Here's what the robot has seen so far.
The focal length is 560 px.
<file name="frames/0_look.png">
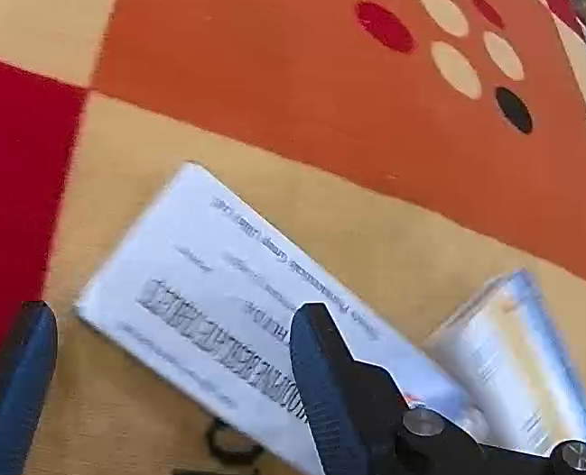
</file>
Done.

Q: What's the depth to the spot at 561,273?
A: Approximately 26.8 cm.
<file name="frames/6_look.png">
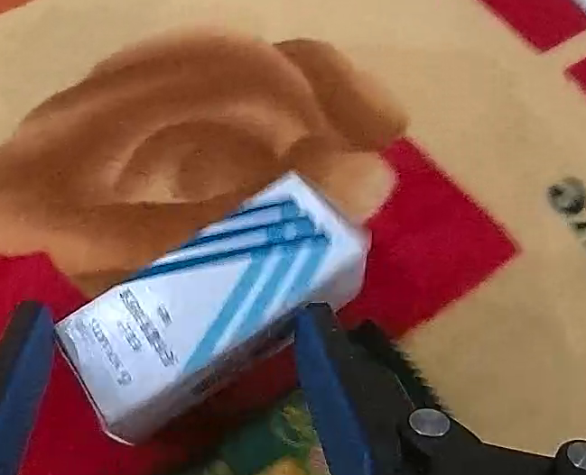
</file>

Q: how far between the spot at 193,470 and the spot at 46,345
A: It comes to 4.5 cm.
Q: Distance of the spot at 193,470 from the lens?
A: Roughly 11.9 cm from the viewpoint.
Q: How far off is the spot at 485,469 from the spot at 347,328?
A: They're about 7.7 cm apart.
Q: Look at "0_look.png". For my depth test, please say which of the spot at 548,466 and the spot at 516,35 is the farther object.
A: The spot at 516,35.
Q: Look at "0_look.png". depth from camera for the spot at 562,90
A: Its depth is about 35.9 cm.
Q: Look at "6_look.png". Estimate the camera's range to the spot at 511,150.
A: Somewhere near 18.7 cm.
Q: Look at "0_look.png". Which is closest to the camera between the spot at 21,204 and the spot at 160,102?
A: Should be the spot at 21,204.
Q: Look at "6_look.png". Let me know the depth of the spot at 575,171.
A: Maybe 18.7 cm.
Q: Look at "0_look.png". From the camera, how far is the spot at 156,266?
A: Approximately 12.5 cm.
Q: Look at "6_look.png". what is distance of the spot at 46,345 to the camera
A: 10.6 cm or so.
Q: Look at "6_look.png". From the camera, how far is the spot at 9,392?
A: 8.3 cm or so.
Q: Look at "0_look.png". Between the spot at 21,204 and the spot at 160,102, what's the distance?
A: It's about 5.5 cm.
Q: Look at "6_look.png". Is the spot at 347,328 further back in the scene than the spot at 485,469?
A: Yes
